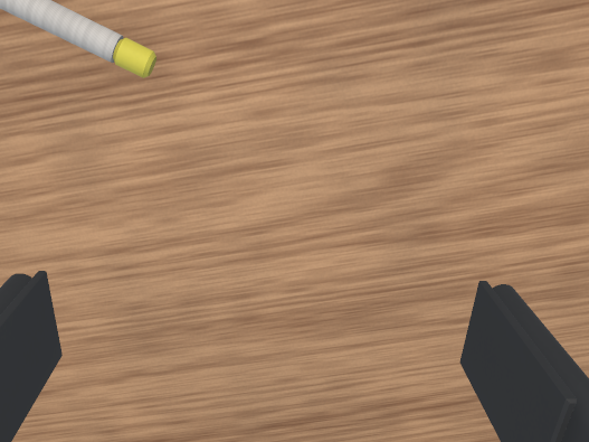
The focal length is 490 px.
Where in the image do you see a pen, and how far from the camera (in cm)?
(44, 13), 11.8 cm

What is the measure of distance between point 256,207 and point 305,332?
0.05m

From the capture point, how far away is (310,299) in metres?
0.16

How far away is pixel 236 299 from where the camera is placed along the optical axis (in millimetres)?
159

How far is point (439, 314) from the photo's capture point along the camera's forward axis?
16.4 centimetres

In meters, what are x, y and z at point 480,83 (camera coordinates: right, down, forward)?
(0.050, -0.037, 0.135)

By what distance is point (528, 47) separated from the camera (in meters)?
0.13

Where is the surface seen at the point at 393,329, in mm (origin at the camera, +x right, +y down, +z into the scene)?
(33, 36, 166)

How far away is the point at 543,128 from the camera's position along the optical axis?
0.14 metres

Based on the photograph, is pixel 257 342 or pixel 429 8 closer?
pixel 429 8

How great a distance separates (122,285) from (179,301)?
0.062 ft

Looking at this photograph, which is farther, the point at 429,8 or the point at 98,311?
the point at 98,311

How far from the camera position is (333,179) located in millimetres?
144

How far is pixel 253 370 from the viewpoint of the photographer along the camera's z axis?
171 mm

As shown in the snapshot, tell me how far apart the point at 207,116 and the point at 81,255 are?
60mm

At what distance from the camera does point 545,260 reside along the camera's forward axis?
0.515 feet

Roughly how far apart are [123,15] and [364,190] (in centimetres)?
8.0
